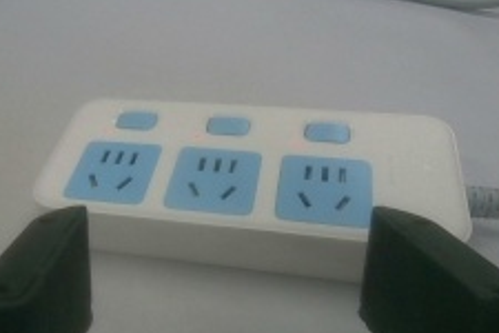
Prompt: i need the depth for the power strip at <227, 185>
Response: 186mm

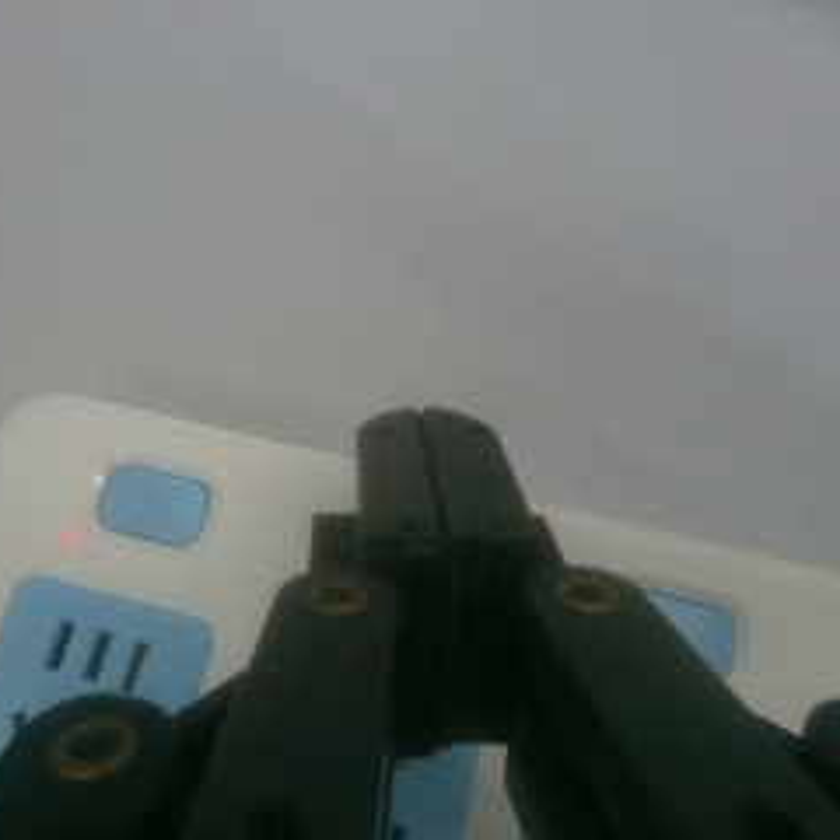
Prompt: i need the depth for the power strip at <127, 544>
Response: 122mm

